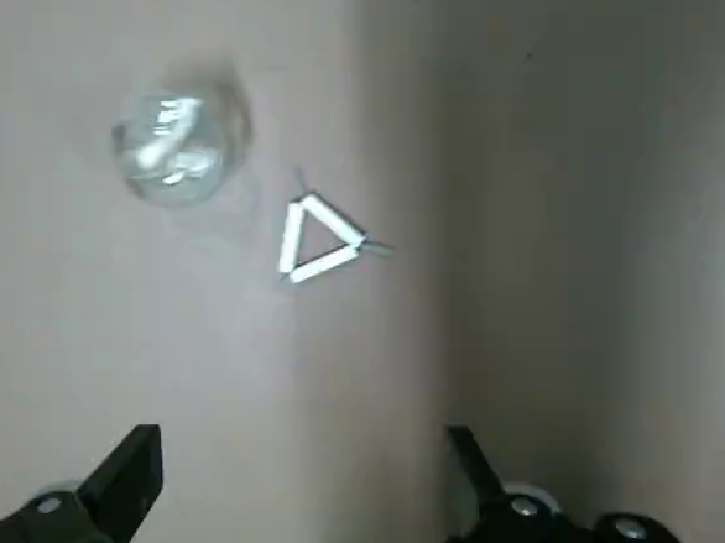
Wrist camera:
From the wrist camera view, how far is the clay triangle at (316, 240) from the fingertips? Report lengths in metres. Tell me briefly.
The gap is 0.234 m.

